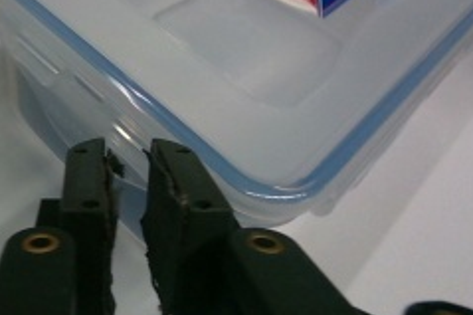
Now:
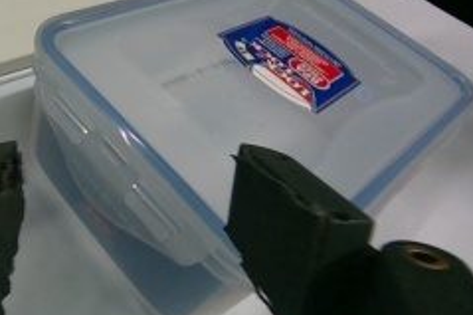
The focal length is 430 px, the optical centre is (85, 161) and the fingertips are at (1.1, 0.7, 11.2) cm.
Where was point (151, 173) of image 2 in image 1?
[132, 108]
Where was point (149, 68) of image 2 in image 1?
out of view
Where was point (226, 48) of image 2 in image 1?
out of view
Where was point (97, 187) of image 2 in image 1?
[80, 133]
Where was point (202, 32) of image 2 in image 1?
out of view
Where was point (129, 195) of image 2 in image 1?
[110, 136]
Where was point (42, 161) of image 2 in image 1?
[26, 116]
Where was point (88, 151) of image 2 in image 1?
[60, 92]
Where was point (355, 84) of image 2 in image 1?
out of view
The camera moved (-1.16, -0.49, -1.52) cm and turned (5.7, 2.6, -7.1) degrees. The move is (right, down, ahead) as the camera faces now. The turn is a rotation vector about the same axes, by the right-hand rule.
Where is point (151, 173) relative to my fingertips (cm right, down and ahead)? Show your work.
Same point in image 1: (132, 108)
Lens distortion: small
Corrected for the turn = (132, 108) rotated by (-5.7, -2.6, 7.1) degrees = (116, 156)
Parallax in x = 116 - 151 = -35 px
Pixels from centre = 116 - 85 = 31 px
Depth = (focal length * move right - pixels from centre * move ahead) / parallax = (430 * (-1.16) - 31 * (-1.52)) / (-35) = (-498.8 - (-47.12)) / (-35) = -451.68 / (-35) = 12.9 cm
Right of the camera = (x - centre x) * depth / focal length = (151 - 85) * 12.9 / 430 = 2.0 cm
Down from the camera = (y - centre y) * depth / focal length = (173 - 161) * 12.9 / 430 = 0.4 cm
From the fingertips = (right, down, depth) - fingertips = (2.0, 0.4, 12.9) - (1.1, 0.7, 11.2) = (0.9, -0.3, 1.7) cm
Between the fingers? no
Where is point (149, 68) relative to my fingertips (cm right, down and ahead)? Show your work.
Same point in image 1: out of view, so can't triangulate
Estimated depth ≈ 15.5 cm
Right of the camera = (x - centre x) * depth / focal length = (149 - 85) * 15.5 / 430 = 2.3 cm
Down from the camera = (y - centre y) * depth / focal length = (68 - 161) * 15.5 / 430 = -3.4 cm
From the fingertips = (right, down, depth) - fingertips = (2.3, -3.4, 15.5) - (1.1, 0.7, 11.2) = (1.2, -4.1, 4.3) cm
Between the fingers? no
